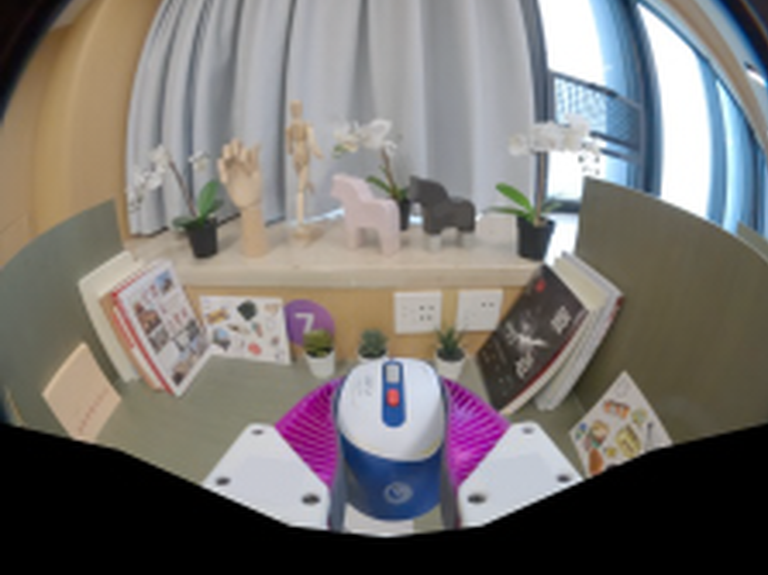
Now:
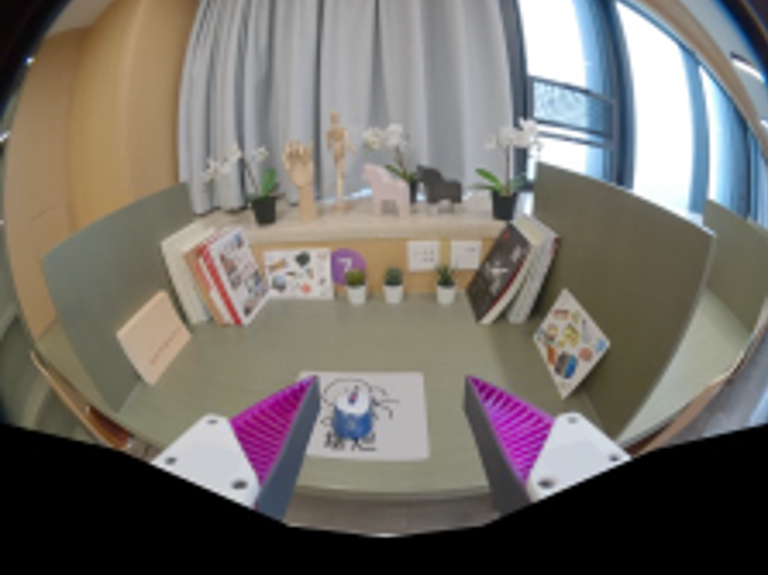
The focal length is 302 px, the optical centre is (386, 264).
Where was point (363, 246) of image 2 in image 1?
[328, 297]
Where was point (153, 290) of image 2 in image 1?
[74, 342]
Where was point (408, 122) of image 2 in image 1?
[400, 119]
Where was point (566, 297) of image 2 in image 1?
[626, 385]
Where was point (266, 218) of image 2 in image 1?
[206, 249]
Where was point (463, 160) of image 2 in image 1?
[472, 170]
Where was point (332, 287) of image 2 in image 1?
[288, 350]
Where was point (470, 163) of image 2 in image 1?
[481, 175]
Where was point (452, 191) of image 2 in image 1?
[462, 215]
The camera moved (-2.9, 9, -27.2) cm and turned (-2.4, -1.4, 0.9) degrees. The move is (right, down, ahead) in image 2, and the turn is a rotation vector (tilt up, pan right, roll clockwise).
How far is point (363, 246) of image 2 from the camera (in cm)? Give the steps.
In image 1: (328, 297)
Lens distortion: small
Corrected for the turn = (328, 297) rotated by (2.4, 1.4, -0.9) degrees = (336, 285)
Parallax in y = 285 - 246 = 39 px
Pixels from centre = 285 - 264 = 21 px
Depth = (focal length × move down - pixels from centre × move ahead) / parallax = (302 × 9 - 21 × (-27.2)) / 39 = (2718 - (-571.2)) / 39 = 3289.2 / 39 = 84.3 cm
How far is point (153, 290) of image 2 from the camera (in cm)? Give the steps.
In image 1: (74, 342)
Lens distortion: too large to triangulate
Depth by eye ≈ 61.5 cm
